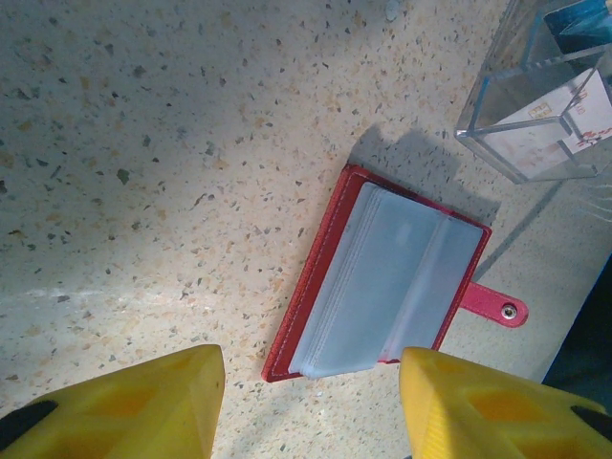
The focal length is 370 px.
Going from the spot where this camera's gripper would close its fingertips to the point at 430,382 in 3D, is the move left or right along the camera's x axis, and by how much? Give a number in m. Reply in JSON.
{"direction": "right", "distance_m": 0.023}

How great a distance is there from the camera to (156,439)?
5.7 centimetres

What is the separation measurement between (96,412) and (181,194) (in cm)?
6.9

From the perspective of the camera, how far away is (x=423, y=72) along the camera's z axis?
6.57 inches

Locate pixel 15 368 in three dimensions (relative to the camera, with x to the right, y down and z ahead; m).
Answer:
(-0.084, 0.040, 0.107)

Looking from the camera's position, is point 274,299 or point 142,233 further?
point 274,299

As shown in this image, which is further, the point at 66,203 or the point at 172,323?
the point at 172,323

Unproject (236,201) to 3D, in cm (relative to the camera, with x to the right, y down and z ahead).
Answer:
(-2.5, -1.0, 13.2)

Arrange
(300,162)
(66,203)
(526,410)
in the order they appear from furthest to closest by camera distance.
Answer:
(300,162), (66,203), (526,410)

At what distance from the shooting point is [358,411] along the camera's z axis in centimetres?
24.8

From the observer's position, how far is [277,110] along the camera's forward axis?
12.9 centimetres

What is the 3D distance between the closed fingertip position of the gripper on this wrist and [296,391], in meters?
0.115

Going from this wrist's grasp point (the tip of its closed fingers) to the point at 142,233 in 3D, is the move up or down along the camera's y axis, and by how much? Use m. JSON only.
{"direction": "up", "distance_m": 0.033}

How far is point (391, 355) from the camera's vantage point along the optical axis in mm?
229

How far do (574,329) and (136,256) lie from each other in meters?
0.763

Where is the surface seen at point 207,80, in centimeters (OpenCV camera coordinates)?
(-3.0, -4.4, 11.1)

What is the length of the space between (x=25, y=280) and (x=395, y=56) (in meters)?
0.152

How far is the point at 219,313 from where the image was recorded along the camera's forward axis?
0.145 metres

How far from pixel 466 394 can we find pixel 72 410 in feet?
0.222

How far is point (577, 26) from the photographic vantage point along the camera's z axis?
0.602ft

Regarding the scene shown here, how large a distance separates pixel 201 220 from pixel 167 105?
38 millimetres

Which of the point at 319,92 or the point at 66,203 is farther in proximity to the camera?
the point at 319,92

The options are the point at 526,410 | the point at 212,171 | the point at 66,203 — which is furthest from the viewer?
the point at 212,171

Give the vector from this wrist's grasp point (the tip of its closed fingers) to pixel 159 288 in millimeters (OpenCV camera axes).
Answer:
(-51, -14, 32)

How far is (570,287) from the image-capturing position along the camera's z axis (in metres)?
0.504

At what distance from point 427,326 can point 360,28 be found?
0.615ft

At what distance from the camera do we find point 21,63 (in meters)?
0.084
